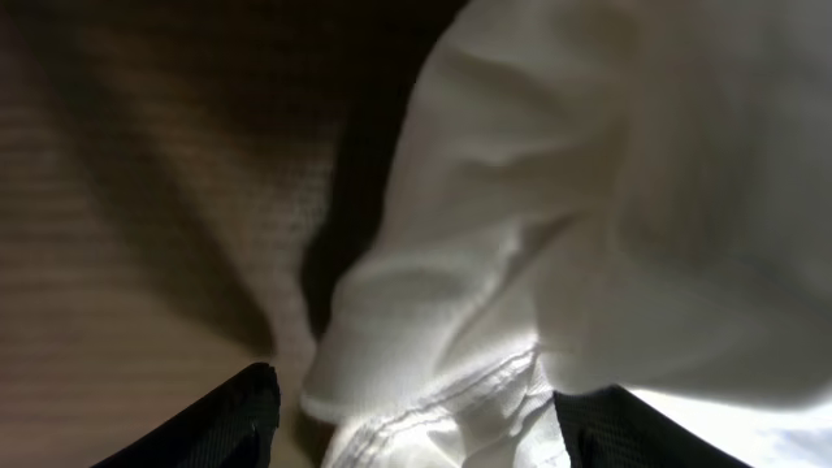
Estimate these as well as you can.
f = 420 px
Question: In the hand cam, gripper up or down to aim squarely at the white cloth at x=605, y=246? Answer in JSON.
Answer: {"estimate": "up"}

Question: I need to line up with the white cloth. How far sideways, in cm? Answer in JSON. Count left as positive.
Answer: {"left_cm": -4.0}

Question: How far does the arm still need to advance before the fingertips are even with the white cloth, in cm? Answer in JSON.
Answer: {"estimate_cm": 0.9}

